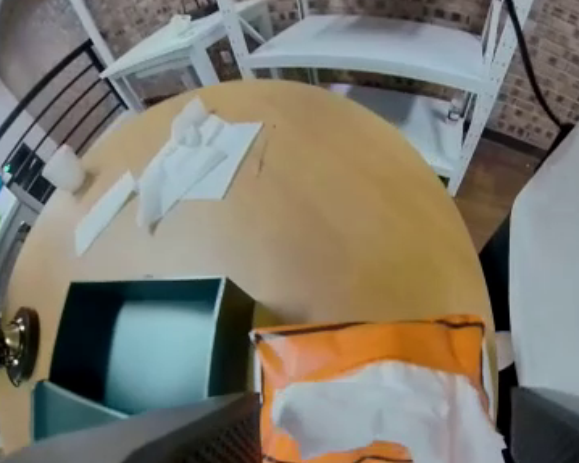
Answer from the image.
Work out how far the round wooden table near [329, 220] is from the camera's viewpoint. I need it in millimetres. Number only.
252

